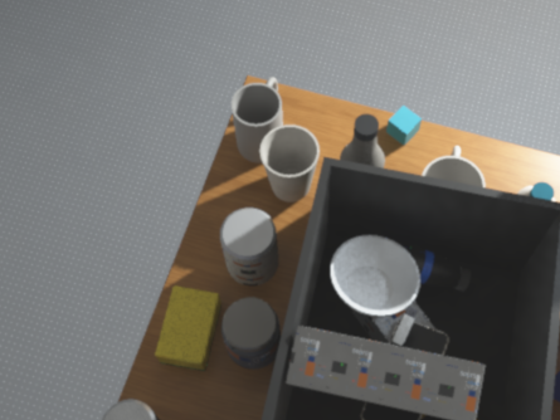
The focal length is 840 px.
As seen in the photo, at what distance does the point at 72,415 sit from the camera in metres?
1.96

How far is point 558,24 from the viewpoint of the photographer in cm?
237.6

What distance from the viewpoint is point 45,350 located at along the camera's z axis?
202.8 cm

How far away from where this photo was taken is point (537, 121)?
224.6cm

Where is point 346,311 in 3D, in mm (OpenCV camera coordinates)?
(93, 141, 1164)

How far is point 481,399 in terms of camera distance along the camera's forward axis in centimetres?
110.8

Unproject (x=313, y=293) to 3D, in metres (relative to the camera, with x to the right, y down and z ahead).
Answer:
(0.048, 0.117, 1.177)

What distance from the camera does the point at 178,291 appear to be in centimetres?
114.5

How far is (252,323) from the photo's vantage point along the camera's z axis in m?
1.06

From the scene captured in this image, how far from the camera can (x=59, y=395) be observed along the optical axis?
198.2 centimetres

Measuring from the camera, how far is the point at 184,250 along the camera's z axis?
1213 millimetres
